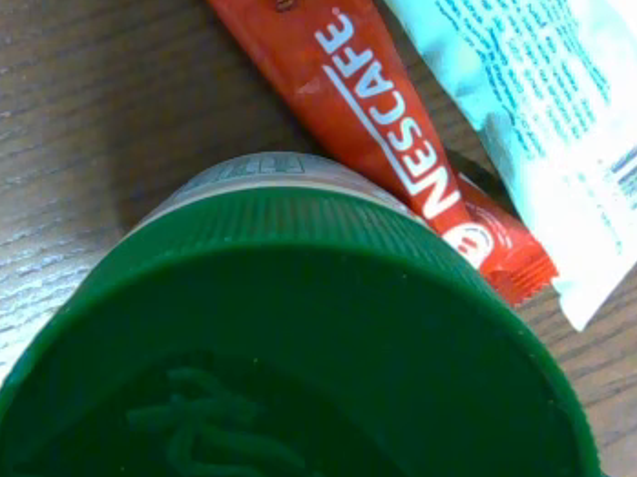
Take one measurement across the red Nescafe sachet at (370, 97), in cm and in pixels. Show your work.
Physical span ≈ 2.3 cm
Endpoints: (316, 138), (406, 72)
Span in pixels = √((406 - 316)² + (138 - 72)²) = 112 px
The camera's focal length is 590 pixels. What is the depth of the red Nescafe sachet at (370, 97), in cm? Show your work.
Distance = focal length · physical span / span in pixels = 590 · 2.3 / 112 = 12.1 cm
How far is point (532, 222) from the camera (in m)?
0.14
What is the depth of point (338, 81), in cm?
12.3
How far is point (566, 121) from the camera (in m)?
0.13
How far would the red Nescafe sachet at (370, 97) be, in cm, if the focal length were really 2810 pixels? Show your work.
Distance = focal length · physical span / span in pixels = 2810 · 2.3 / 112 = 57.7 cm
